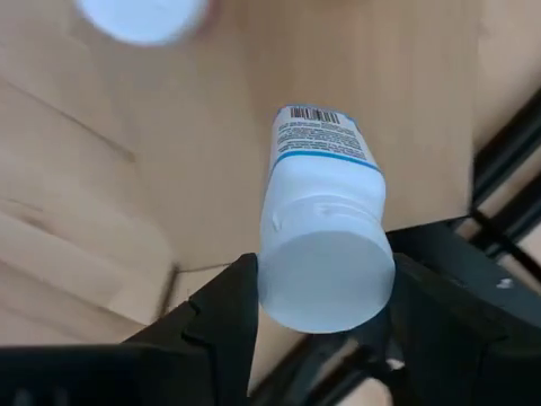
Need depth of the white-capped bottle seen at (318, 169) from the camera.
0.106 metres

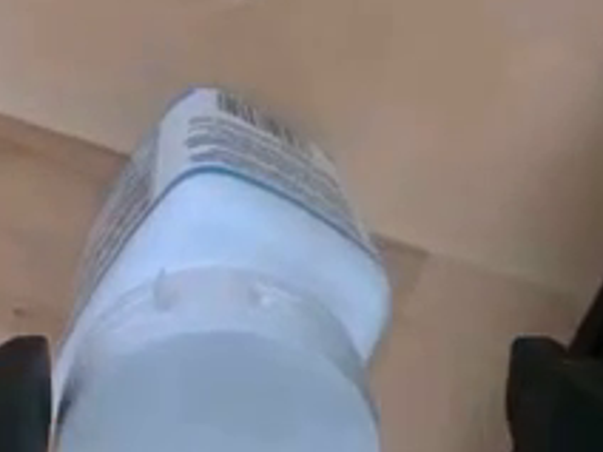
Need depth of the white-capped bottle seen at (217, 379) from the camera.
0.105 metres

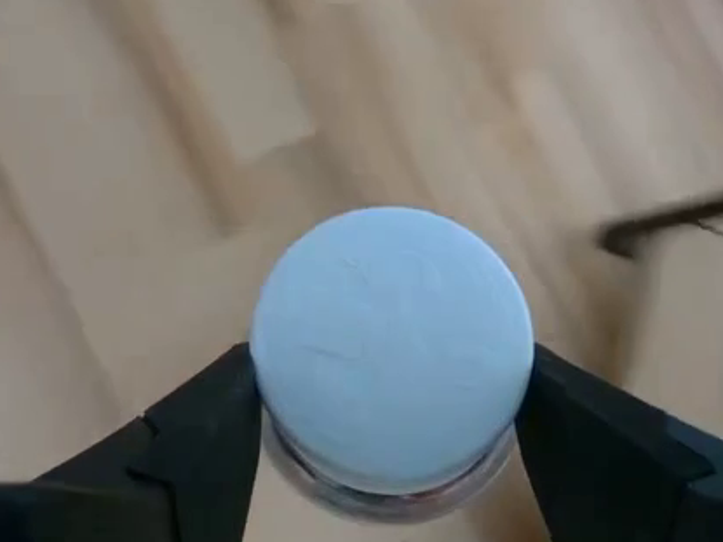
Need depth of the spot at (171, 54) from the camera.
0.255 metres

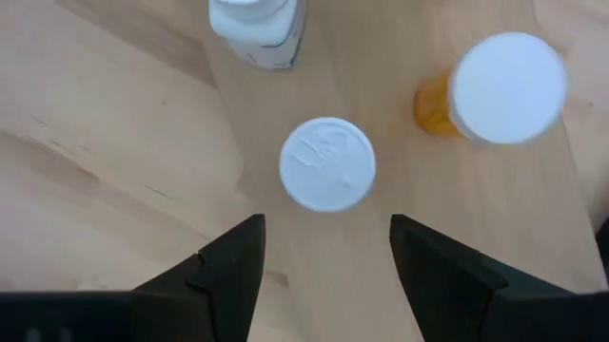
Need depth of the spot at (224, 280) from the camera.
0.065 metres

